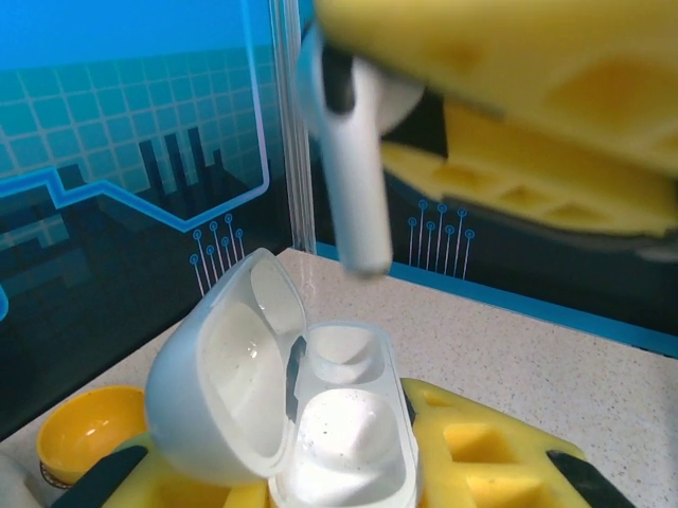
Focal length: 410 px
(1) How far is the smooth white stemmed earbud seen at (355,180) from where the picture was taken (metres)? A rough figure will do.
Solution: 0.04 metres
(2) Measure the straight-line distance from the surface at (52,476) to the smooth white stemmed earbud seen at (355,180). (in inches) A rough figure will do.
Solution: 20 inches
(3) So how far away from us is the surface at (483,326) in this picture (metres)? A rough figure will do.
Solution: 0.65 metres
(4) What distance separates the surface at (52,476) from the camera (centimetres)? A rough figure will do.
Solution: 39 centimetres
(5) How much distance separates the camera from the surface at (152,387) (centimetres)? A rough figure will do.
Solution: 5 centimetres
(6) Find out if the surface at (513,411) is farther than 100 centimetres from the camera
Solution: no
